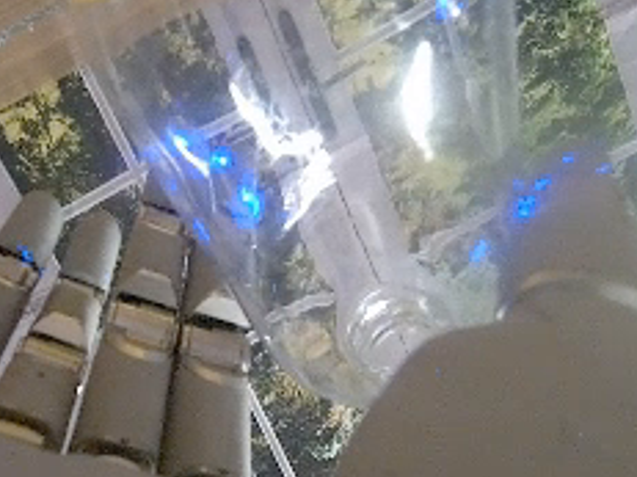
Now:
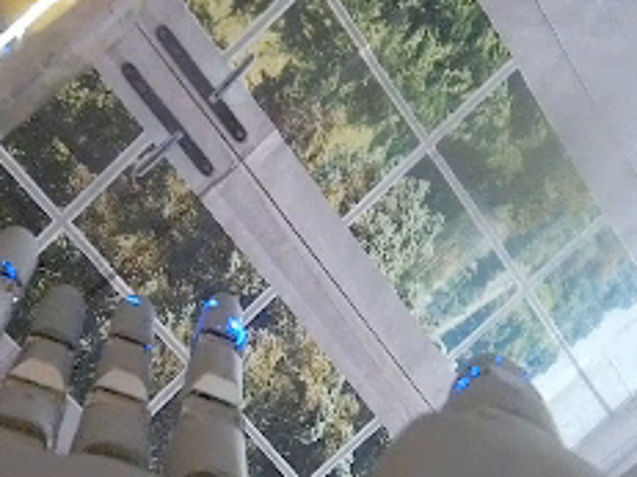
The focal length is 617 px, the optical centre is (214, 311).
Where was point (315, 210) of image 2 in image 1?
[387, 229]
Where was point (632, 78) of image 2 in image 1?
out of view
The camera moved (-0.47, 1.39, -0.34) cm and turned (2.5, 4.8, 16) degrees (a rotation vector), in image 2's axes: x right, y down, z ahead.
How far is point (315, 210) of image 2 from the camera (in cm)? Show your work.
Match in image 1: (387, 229)
Lens distortion: small, but non-square pixels can throw off triangulation
Depth by eye ≈ 64.2 cm
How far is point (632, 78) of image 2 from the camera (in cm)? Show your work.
Match in image 1: out of view, so can't triangulate
Depth by eye ≈ 65.4 cm
